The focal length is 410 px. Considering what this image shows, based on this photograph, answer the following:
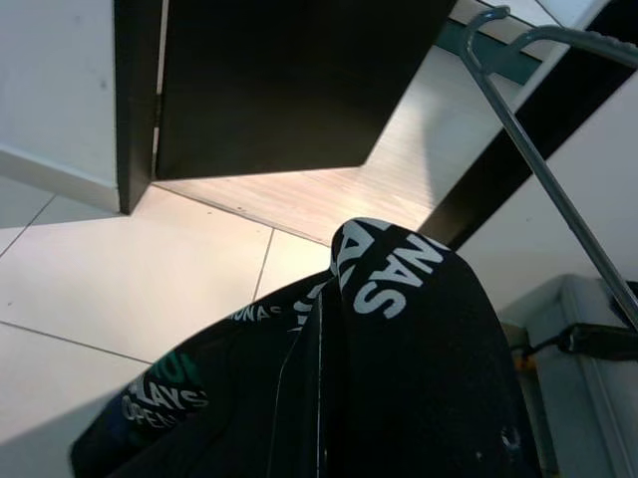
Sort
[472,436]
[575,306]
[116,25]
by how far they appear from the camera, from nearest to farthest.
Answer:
1. [472,436]
2. [116,25]
3. [575,306]

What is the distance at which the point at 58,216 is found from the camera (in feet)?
3.280

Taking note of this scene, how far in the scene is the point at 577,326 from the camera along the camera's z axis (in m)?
0.954

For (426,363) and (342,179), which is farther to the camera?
(342,179)

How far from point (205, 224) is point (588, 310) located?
100.9 centimetres

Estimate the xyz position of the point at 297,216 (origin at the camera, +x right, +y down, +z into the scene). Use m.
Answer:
(-0.073, -0.069, 1.302)

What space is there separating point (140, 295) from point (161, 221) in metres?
0.229

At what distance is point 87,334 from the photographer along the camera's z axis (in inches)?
34.38

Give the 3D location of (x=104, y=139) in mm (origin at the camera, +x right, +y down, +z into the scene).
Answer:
(-488, -223, 922)

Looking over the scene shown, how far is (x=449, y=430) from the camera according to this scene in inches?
2.78

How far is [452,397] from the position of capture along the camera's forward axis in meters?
0.074

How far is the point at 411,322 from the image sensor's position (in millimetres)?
85

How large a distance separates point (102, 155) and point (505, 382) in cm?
105.8

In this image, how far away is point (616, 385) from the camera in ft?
2.832

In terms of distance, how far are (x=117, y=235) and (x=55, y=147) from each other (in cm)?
24.5

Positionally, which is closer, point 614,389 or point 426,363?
point 426,363

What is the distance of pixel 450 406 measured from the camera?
0.240 feet

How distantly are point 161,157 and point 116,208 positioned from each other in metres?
0.187

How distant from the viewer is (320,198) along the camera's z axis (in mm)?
1393

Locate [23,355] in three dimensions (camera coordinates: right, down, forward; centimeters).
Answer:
(-58.9, 23.2, 81.0)

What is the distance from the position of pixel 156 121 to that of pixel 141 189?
0.198 metres

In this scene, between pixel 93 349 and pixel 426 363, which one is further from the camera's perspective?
pixel 93 349

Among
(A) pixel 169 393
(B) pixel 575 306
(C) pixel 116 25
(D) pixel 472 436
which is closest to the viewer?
(D) pixel 472 436
